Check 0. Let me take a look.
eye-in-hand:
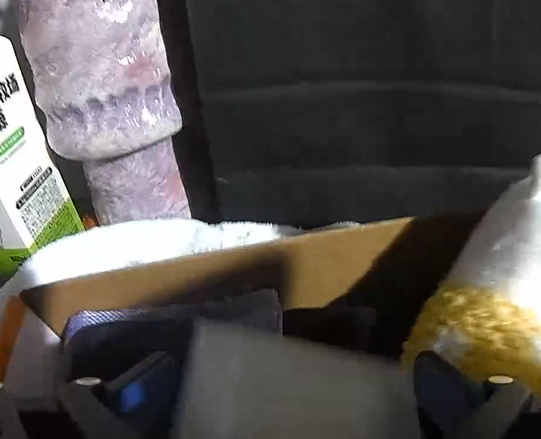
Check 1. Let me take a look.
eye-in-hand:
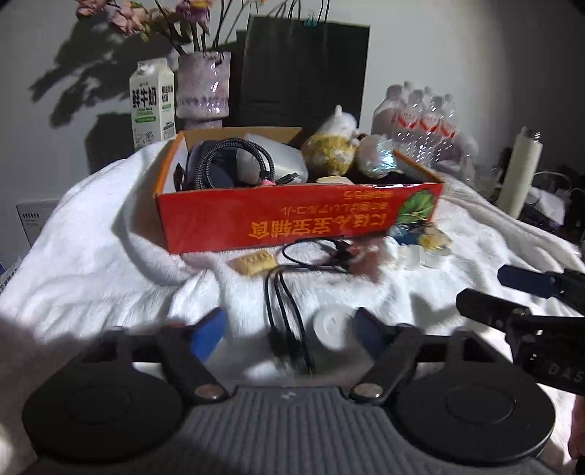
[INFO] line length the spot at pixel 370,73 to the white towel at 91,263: 26.5 inches
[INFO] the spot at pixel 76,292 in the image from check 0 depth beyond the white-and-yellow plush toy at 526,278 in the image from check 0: 2.2 inches
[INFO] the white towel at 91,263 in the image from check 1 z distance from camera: 9.3 inches
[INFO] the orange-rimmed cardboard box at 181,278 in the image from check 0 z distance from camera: 7.9 inches
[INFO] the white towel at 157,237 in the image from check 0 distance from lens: 10.7 inches
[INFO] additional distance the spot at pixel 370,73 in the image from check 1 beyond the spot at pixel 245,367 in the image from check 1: 15.1 inches
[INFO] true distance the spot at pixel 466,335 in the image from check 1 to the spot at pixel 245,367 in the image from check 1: 5.3 inches
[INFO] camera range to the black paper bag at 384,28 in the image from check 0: 9.7 inches
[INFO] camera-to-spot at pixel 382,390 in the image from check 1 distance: 2.3 inches
